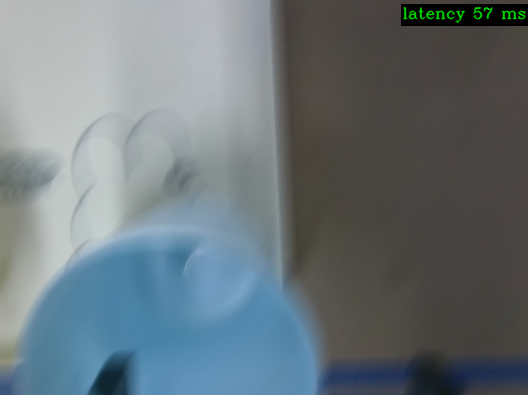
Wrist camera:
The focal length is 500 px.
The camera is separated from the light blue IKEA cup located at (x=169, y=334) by 0.196 meters.
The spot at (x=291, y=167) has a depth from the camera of 0.201 meters.
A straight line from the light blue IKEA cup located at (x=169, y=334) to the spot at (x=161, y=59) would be 0.106 meters long.
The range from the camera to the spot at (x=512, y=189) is 0.208 meters.
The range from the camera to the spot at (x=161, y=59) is 0.187 meters.
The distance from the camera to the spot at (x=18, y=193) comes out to 0.196 meters.
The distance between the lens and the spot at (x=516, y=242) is 0.213 meters.
